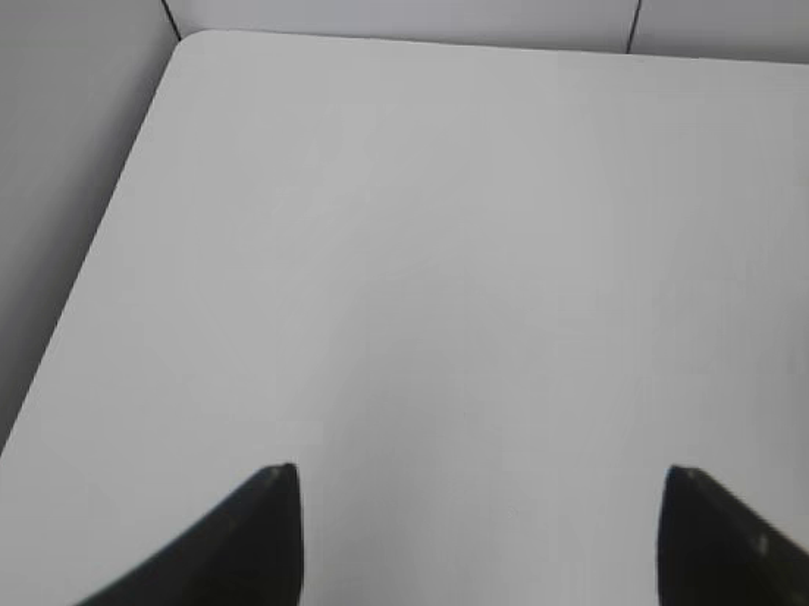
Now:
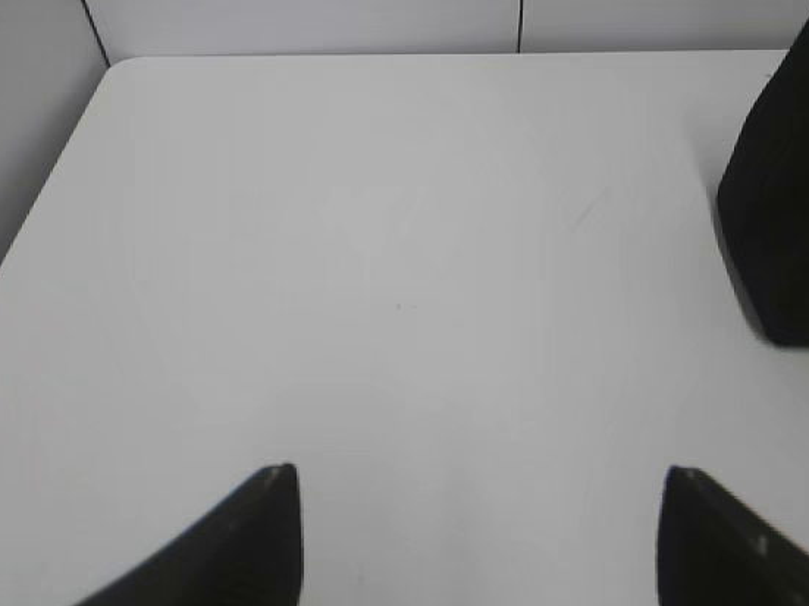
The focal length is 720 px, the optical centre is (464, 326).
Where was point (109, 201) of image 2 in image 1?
[178, 234]
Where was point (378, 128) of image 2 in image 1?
[461, 152]
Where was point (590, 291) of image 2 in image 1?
[671, 407]
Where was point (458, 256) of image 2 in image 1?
[533, 343]
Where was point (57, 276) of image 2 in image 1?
[126, 330]
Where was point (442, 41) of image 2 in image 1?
[543, 30]
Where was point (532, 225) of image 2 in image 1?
[617, 308]
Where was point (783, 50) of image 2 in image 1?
out of view
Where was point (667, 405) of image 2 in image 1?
hidden
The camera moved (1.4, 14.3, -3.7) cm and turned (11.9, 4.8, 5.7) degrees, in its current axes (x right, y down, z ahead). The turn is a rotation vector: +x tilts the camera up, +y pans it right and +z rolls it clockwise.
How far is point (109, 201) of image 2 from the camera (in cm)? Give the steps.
In image 1: (178, 234)
Lens distortion: small
Without the rotation = (178, 234) rotated by (-11.9, -4.8, -5.7) degrees = (105, 416)
Parallax in y = 416 - 201 = 215 px
Pixels from centre = 416 - 326 = 90 px
Depth = (focal length * move down - pixels from centre * move ahead) / parallax = (720 * 14.3 - 90 * (-3.7)) / 215 = (10296 - (-333)) / 215 = 10629 / 215 = 49.4 cm
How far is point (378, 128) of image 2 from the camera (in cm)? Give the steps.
In image 1: (461, 152)
Lens distortion: small
Without the rotation = (461, 152) rotated by (-11.9, -4.8, -5.7) degrees = (392, 308)
Parallax in y = 308 - 128 = 180 px
Pixels from centre = 308 - 326 = -18 px
Depth = (focal length * move down - pixels from centre * move ahead) / parallax = (720 * 14.3 - (-18) * (-3.7)) / 180 = (10296 - 66.6) / 180 = 10229.4 / 180 = 56.8 cm
